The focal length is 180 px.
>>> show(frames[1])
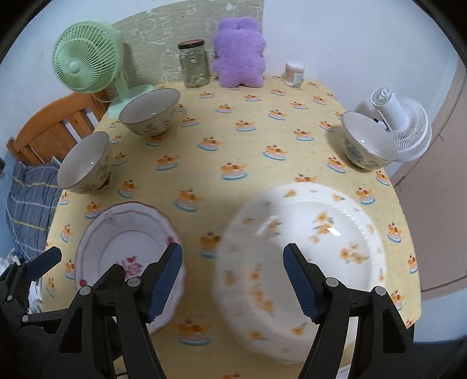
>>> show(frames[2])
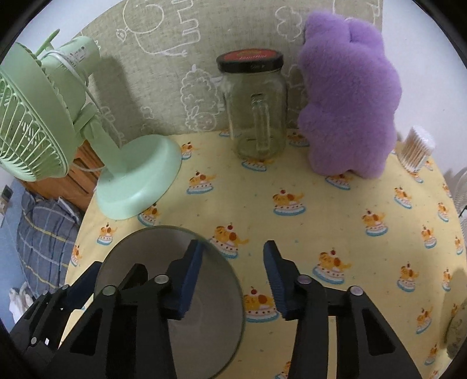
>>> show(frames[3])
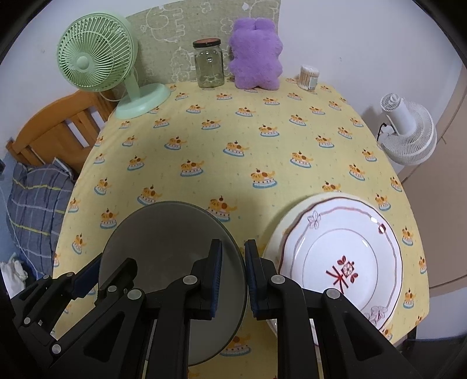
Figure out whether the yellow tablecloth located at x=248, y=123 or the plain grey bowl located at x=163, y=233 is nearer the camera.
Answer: The plain grey bowl.
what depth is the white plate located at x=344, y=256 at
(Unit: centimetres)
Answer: Roughly 18.3 cm.
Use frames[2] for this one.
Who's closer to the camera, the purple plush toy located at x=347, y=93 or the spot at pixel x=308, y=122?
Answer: The purple plush toy located at x=347, y=93.
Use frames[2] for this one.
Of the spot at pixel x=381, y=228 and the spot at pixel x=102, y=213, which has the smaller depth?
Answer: The spot at pixel x=381, y=228.
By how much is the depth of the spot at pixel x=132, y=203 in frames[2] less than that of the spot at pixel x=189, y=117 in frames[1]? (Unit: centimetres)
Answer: 13.1 cm.
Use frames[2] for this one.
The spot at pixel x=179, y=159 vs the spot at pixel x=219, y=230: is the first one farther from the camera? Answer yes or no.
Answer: Yes.
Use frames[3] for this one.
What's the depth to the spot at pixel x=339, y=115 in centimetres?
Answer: Roughly 36.3 cm.
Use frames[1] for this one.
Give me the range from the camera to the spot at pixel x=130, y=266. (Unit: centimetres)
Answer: Roughly 20.1 cm.
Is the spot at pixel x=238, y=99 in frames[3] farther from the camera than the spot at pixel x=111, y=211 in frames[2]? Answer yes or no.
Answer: Yes.
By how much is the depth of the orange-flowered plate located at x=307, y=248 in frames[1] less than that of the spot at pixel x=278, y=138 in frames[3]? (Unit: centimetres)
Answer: 11.9 cm.
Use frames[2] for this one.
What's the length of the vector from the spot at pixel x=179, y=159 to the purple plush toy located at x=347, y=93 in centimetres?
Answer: Roughly 24.4 cm.
